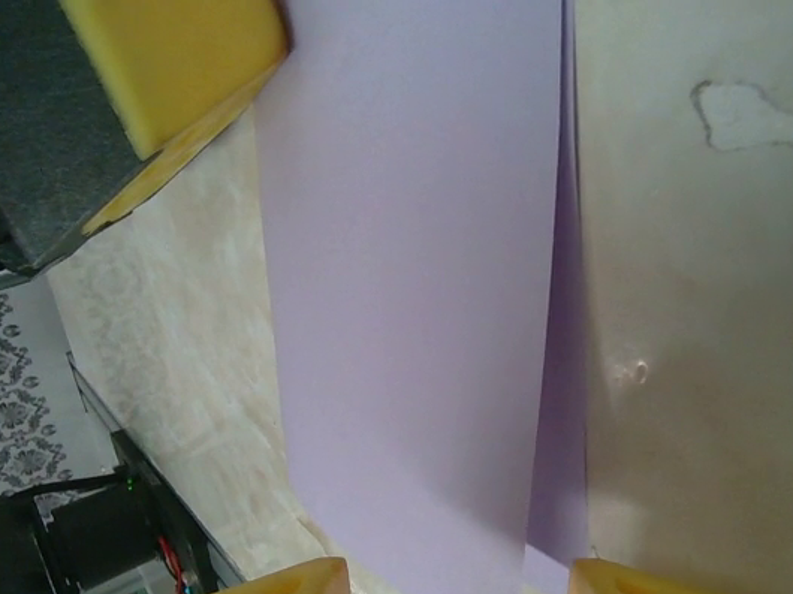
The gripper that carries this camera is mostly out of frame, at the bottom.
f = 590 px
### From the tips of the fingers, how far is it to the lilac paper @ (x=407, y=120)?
around 3in

